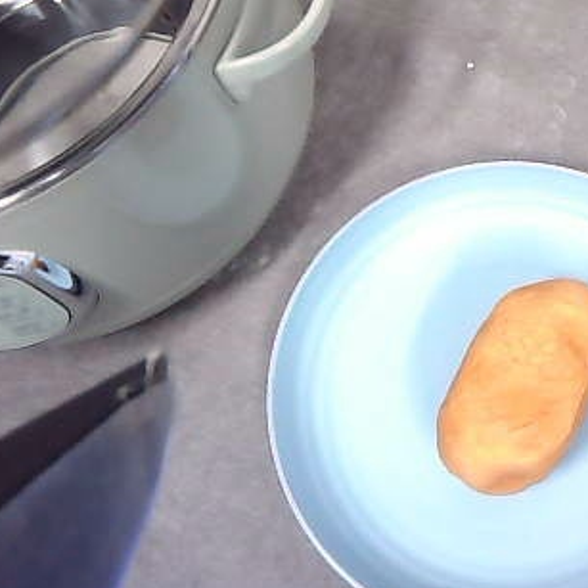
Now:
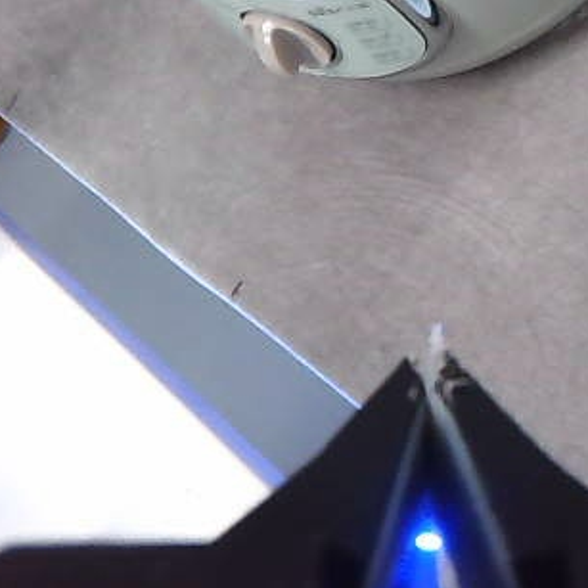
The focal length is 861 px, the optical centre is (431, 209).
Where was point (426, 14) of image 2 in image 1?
[67, 286]
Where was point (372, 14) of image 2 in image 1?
[6, 292]
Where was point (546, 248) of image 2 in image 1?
[210, 504]
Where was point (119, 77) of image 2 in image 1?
out of view
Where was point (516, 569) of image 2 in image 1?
on the gripper
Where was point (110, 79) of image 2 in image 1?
out of view
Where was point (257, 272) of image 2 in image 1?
out of view
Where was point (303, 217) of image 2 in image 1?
out of view
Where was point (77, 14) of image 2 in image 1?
out of view
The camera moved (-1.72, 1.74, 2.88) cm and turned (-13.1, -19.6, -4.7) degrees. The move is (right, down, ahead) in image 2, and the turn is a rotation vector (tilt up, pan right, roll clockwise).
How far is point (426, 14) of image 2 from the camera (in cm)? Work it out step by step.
Same point in image 1: (67, 286)
Lens distortion: small
Without the rotation = (67, 286) rotated by (13.1, 19.6, 4.7) degrees = (383, 72)
Disparity in y = 72 - 14 = 58 px
Pixels from centre = 72 - 209 = -137 px
Depth = (focal length * move down - pixels from centre * move ahead) / disparity = (861 * 1.74 - (-137) * 2.88) / 58 = (1498.14 - (-394.56)) / 58 = 1892.7 / 58 = 32.6 cm
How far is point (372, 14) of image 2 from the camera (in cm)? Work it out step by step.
Same point in image 1: (6, 292)
Lens distortion: small
Without the rotation = (6, 292) rotated by (13.1, 19.6, 4.7) degrees = (332, 74)
Disparity in y = 74 - 14 = 60 px
Pixels from centre = 74 - 209 = -135 px
Depth = (focal length * move down - pixels from centre * move ahead) / disparity = (861 * 1.74 - (-135) * 2.88) / 60 = (1498.14 - (-388.8)) / 60 = 1886.94 / 60 = 31.4 cm
